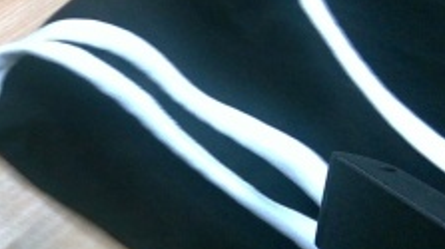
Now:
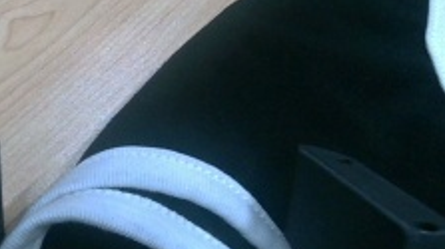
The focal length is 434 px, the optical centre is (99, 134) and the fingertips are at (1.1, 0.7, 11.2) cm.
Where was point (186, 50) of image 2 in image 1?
out of view
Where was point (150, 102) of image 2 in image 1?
out of view
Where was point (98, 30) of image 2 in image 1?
out of view
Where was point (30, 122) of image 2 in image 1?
[1, 20]
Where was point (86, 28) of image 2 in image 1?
out of view
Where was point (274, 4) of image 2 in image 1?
out of view
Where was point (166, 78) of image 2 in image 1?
out of view
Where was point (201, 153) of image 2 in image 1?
[125, 24]
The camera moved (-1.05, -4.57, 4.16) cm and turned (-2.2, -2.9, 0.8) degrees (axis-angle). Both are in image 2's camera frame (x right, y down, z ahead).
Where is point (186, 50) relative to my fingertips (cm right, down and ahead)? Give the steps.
Same point in image 1: out of view, so can't triangulate
Depth by eye: about 11.9 cm
Right of the camera = (x - centre x) * depth / focal length = (186 - 99) * 11.9 / 434 = 2.4 cm
Down from the camera = (y - centre y) * depth / focal length = (50 - 134) * 11.9 / 434 = -2.3 cm
Offset = (right, down, depth) - fingertips = (2.4, -2.3, 11.9) - (1.1, 0.7, 11.2) = (1.3, -3.0, 0.7) cm
Between the fingers? no
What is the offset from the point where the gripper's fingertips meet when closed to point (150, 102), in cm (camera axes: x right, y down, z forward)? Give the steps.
Same point in image 1: out of view, so can't triangulate
Depth by eye: about 10.5 cm
Right of the camera = (x - centre x) * depth / focal length = (150 - 99) * 10.5 / 434 = 1.2 cm
Down from the camera = (y - centre y) * depth / focal length = (102 - 134) * 10.5 / 434 = -0.8 cm
Offset = (right, down, depth) - fingertips = (1.2, -0.8, 10.5) - (1.1, 0.7, 11.2) = (0.1, -1.5, -0.7) cm
Between the fingers? maybe
